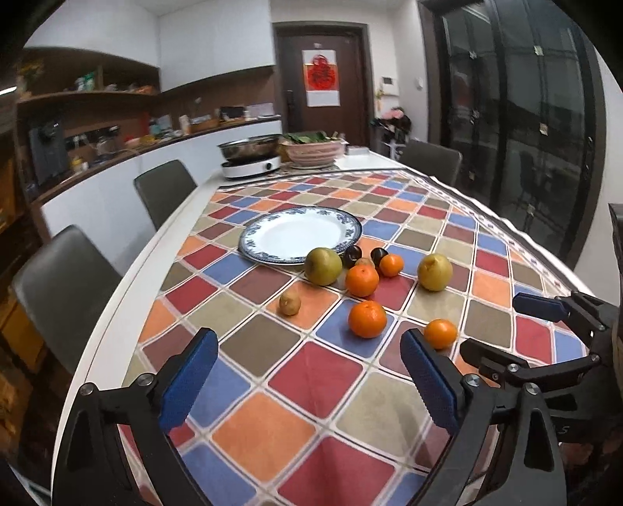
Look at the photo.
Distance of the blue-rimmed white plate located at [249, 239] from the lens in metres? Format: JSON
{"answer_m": 0.416}
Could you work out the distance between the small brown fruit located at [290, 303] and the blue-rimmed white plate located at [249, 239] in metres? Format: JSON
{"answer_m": 0.192}
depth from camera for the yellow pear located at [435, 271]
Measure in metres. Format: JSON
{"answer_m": 0.263}
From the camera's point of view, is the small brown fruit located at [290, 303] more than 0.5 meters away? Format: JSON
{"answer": false}
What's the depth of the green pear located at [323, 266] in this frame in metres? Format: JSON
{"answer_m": 0.292}
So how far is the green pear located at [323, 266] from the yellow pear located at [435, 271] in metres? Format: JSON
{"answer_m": 0.139}
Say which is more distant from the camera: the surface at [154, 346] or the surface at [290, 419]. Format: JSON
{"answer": "surface at [154, 346]"}
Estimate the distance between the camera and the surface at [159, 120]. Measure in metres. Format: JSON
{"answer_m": 1.690}
